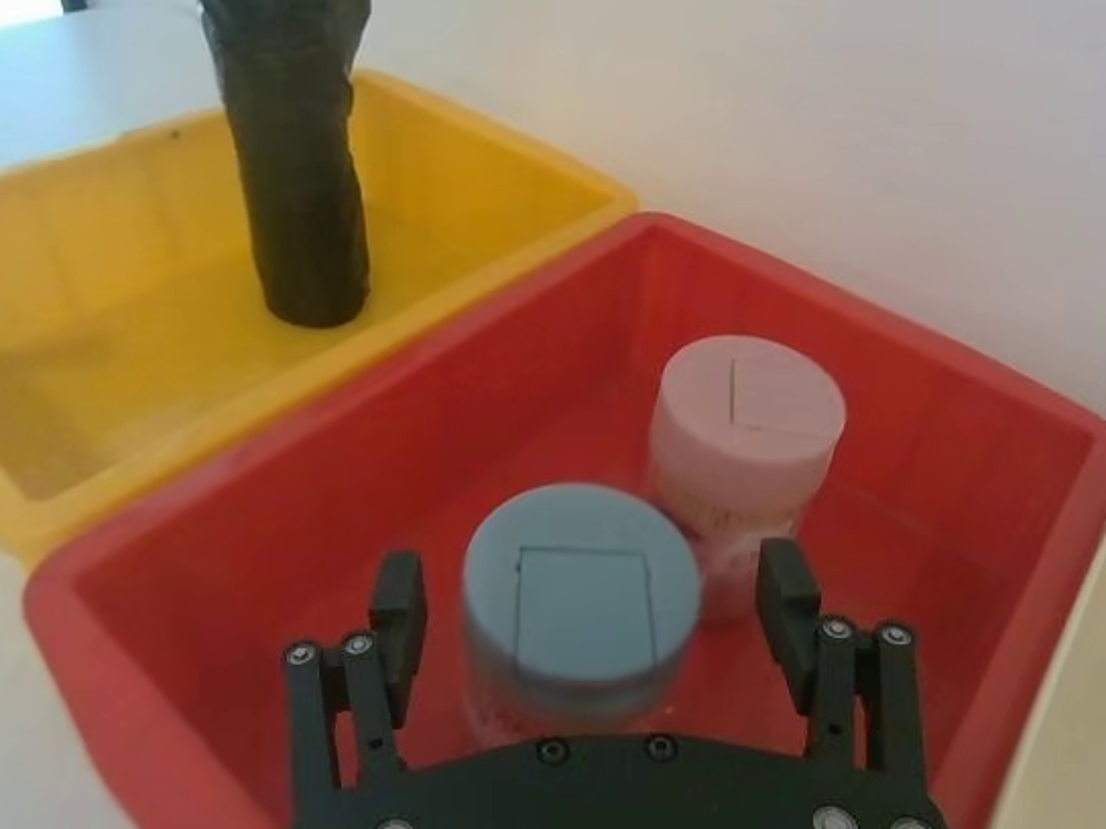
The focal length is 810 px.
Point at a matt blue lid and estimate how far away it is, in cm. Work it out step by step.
Pixel: (580, 602)
Edge pixels: (464, 600), (700, 600)
Apparent span = 700 - 464 = 236 px
True span ≈ 4.8 cm
Distance from the camera = focal length × true span / apparent span = 810 × 4.8 / 236 = 16.5 cm
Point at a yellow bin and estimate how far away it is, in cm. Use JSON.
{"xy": [66, 289], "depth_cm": 32.9}
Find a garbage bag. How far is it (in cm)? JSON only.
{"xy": [295, 102], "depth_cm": 27.8}
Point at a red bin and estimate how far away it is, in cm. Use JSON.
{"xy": [208, 574], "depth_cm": 20.5}
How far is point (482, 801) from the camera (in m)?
0.104
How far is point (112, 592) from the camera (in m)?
0.182
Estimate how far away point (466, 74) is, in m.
0.433
